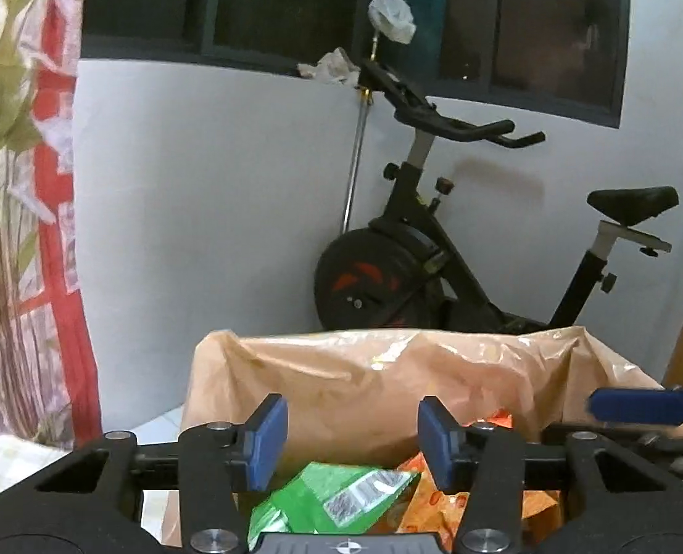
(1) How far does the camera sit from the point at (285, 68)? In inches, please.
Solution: around 56.2 inches
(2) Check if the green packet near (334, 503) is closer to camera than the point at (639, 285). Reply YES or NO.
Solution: YES
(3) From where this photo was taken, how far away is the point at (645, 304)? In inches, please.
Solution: around 45.7 inches
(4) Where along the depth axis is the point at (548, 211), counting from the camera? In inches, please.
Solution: around 52.4 inches
